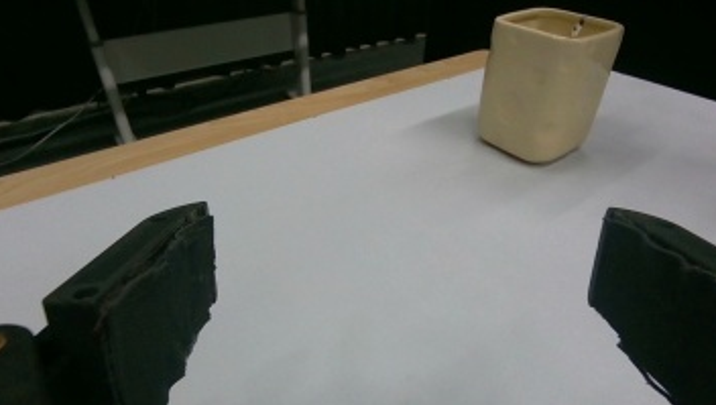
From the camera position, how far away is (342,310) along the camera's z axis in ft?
0.84

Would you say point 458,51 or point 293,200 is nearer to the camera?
point 293,200

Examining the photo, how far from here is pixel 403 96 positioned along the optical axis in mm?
516

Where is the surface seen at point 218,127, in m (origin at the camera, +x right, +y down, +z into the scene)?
(-0.153, -0.083, 0.491)

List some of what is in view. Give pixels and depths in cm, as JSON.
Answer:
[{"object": "cup", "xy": [548, 84], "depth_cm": 34.4}]

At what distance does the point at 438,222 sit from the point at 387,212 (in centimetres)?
3.9

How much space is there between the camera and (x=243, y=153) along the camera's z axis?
0.40m

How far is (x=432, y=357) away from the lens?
0.23 m

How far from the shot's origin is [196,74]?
84.31 inches

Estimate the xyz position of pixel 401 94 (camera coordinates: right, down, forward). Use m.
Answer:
(0.051, -0.126, 0.519)

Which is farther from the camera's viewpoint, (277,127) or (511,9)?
(511,9)

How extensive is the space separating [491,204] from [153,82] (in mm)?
2069

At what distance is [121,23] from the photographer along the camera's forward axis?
1.72 meters

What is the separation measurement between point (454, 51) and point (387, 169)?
1260 millimetres

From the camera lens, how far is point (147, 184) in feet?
1.19

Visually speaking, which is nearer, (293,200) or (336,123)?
(293,200)

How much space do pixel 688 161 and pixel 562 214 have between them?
16.8 centimetres

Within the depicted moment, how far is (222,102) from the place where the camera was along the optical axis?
201.0cm
